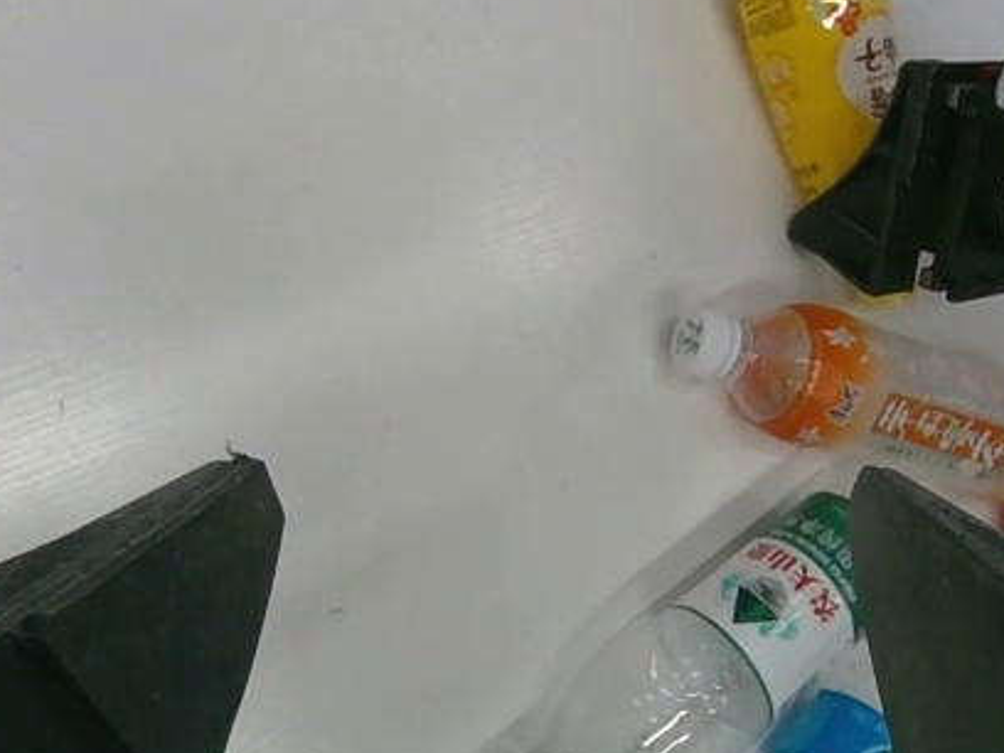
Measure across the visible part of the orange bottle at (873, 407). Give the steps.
Real size ≈ 5.4 cm
Opposite edges: (859, 450), (897, 335)
Apparent size = √((897 − 859)² + (450 − 335)²) = 121 px
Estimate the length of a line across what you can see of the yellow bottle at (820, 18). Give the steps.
Real size ≈ 6.8 cm
Opposite edges: (740, 40), (888, 1)
Apparent size = √((888 − 740)² + (40 − 1)²) = 153 px
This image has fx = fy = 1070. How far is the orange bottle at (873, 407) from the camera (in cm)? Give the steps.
Distance = focal length × real size / apparent size = 1070 × 5.4 / 121 = 47.8 cm
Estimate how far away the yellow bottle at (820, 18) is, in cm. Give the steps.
Distance = focal length × real size / apparent size = 1070 × 6.8 / 153 = 47.6 cm
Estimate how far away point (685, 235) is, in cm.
50.3
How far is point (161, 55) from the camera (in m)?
0.40
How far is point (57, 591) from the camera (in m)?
0.09
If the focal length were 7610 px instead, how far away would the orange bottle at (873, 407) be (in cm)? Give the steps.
Distance = focal length × real size / apparent size = 7610 × 5.4 / 121 = 339.6 cm
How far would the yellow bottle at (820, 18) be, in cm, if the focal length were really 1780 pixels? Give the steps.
Distance = focal length × real size / apparent size = 1780 × 6.8 / 153 = 79.1 cm
